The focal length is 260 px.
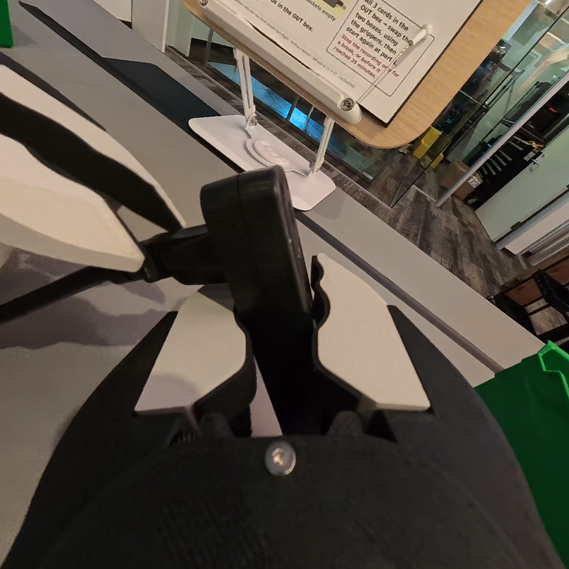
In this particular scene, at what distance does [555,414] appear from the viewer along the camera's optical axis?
0.564 feet

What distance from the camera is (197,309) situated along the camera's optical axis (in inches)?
3.73

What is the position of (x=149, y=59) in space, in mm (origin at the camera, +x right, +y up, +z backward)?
(-242, 403, -453)

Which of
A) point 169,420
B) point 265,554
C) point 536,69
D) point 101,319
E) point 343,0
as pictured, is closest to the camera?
point 265,554

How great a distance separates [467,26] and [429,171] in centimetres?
500.8

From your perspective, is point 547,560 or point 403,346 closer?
point 547,560

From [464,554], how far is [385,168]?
3866mm

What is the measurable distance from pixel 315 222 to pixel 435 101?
0.600ft

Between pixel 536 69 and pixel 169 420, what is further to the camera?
pixel 536 69

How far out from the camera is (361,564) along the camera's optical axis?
0.040 meters

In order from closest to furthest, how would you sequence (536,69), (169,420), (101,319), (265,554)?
(265,554)
(169,420)
(101,319)
(536,69)

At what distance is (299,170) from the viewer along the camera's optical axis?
1.415 feet

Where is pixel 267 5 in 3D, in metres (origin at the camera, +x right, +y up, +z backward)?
(-0.018, 0.289, -0.260)

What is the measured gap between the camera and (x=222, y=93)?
257.2 centimetres

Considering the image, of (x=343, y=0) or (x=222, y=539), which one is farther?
(x=343, y=0)

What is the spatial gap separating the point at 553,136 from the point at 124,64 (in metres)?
5.200

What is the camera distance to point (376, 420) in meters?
0.064

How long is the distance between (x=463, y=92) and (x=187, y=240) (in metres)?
5.133

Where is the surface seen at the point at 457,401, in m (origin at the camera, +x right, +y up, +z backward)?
(0.043, -0.029, -0.065)

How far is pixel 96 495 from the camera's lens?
0.049m

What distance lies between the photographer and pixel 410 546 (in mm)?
41

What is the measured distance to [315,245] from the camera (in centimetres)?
33.5

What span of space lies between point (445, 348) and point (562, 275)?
275.2 cm
